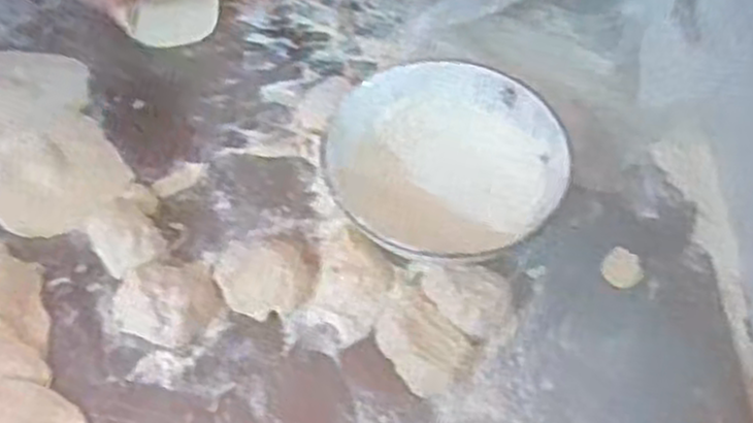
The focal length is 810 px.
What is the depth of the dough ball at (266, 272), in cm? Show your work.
Endpoints: (213, 277), (316, 277)
Real span ≈ 7.3 cm
Span in the image = 316 − 213 = 103 px
Depth = focal length × real span ÷ span in the image = 810 × 7.3 ÷ 103 = 57.4 cm
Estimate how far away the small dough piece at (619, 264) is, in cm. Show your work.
Endpoints: (600, 270), (643, 270)
Real span ≈ 3.1 cm
Span in the image = 643 − 600 = 43 px
Depth = focal length × real span ÷ span in the image = 810 × 3.1 ÷ 43 = 58.4 cm
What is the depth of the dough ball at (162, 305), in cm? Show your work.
Endpoints: (112, 306), (225, 306)
Real span ≈ 7.8 cm
Span in the image = 225 − 112 = 113 px
Depth = focal length × real span ÷ span in the image = 810 × 7.8 ÷ 113 = 55.9 cm
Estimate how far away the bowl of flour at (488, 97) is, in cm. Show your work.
Endpoints: (321, 161), (571, 161)
Real span ≈ 18.8 cm
Span in the image = 571 − 321 = 250 px
Depth = focal length × real span ÷ span in the image = 810 × 18.8 ÷ 250 = 60.9 cm
